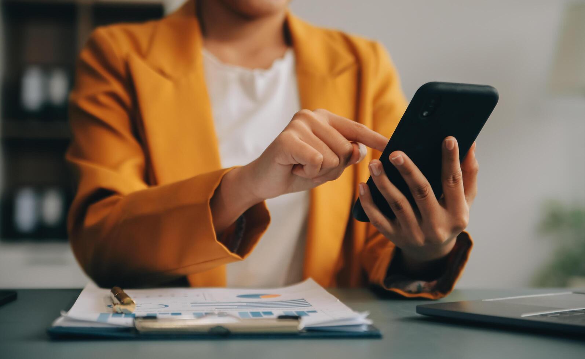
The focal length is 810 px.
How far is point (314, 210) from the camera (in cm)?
103.6
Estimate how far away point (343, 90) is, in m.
1.106
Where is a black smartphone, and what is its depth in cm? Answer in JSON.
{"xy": [430, 133], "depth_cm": 74.8}
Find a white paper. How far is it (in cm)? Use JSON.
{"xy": [222, 302], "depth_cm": 74.2}
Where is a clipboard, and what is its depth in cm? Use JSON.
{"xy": [199, 334], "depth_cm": 63.5}
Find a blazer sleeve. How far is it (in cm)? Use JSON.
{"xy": [125, 195], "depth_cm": 92.1}
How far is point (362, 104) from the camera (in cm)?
109.2
